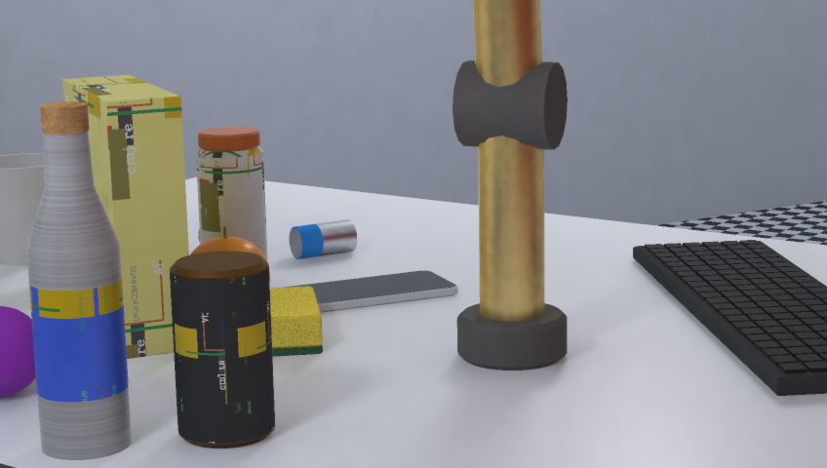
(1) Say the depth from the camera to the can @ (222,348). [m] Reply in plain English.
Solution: The camera is separated from the can @ (222,348) by 1.0 m.
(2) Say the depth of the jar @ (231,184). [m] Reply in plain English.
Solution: The camera is separated from the jar @ (231,184) by 1.4 m.
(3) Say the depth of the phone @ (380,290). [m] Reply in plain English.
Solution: The camera is separated from the phone @ (380,290) by 1.4 m.
